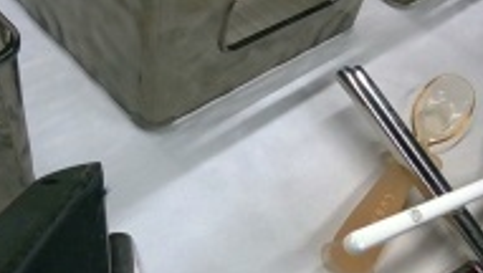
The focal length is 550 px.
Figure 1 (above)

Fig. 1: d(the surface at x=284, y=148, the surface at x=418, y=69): 105 mm
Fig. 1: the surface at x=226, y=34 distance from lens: 225 mm
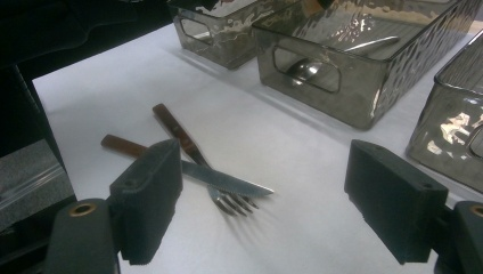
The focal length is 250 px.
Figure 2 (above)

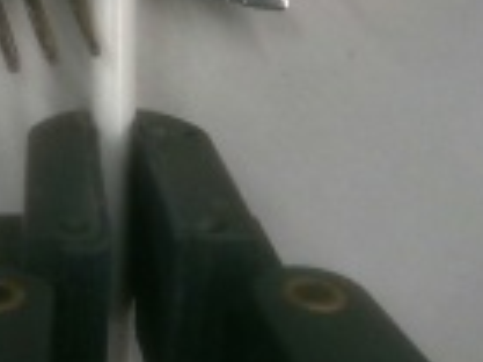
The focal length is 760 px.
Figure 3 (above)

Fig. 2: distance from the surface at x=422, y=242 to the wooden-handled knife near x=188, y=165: 198 mm
